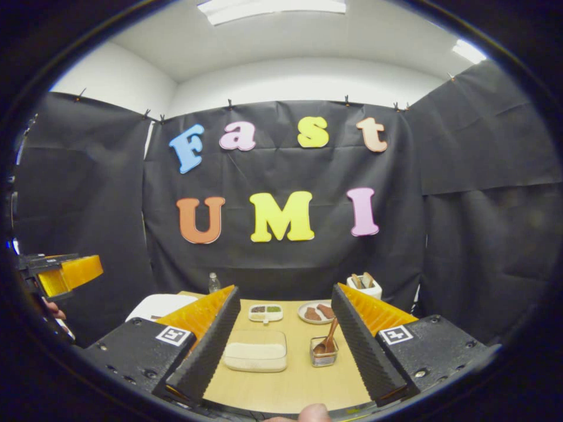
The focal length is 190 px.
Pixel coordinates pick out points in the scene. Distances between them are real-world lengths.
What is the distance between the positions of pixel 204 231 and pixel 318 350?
94.2cm

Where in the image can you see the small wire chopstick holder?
(323, 358)

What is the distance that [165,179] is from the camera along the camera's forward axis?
108.5cm

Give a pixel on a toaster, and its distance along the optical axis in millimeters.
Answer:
(363, 285), 740 millimeters

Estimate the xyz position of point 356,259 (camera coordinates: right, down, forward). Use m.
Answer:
(0.439, 0.325, 1.008)

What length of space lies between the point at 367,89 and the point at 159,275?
2.48m

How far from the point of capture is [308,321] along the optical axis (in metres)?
0.67

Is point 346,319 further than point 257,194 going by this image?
No

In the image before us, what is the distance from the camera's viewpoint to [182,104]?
1424 mm

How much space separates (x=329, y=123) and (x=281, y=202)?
723 millimetres

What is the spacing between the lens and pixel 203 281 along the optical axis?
3.362 ft

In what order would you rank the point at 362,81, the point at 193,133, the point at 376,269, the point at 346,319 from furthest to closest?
the point at 362,81
the point at 193,133
the point at 376,269
the point at 346,319

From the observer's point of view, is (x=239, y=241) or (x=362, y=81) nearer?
(x=239, y=241)

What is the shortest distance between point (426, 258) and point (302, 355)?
38.97 inches

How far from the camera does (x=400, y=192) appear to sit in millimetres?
1036

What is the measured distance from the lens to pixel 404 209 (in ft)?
3.32

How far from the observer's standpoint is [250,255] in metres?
1.05

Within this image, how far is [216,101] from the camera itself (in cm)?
135.0

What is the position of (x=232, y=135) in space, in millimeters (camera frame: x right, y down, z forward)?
(-330, -582, 1143)
